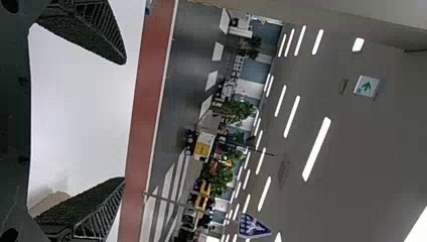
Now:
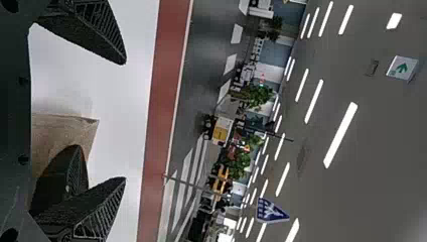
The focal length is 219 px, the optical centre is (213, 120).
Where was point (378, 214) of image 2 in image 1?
[353, 224]
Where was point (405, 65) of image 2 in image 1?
[369, 83]
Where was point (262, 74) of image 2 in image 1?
[243, 90]
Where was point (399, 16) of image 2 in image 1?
[362, 41]
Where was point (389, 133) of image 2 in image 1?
[359, 146]
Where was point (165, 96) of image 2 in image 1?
[146, 111]
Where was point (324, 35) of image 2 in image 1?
[299, 55]
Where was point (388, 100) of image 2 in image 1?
[357, 115]
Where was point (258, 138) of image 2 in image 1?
[240, 153]
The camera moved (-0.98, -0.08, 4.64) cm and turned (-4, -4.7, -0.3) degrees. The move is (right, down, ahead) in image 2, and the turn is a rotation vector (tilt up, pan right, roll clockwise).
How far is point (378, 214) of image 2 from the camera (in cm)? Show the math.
In image 1: (353, 224)
Lens distortion: small
With the camera's turn undone = (353, 224) rotated by (4, 4.7, 0.3) degrees = (374, 212)
Parallax in x = 374 - 378 = -4 px, too small to triangulate
Depth: about 236.6 cm
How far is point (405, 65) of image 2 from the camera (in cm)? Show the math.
In image 1: (369, 83)
Lens distortion: small
With the camera's turn undone = (369, 83) rotated by (4, 4.7, 0.3) degrees = (401, 65)
Parallax in x = 401 - 405 = -4 px, too small to triangulate
Depth: about 236.1 cm
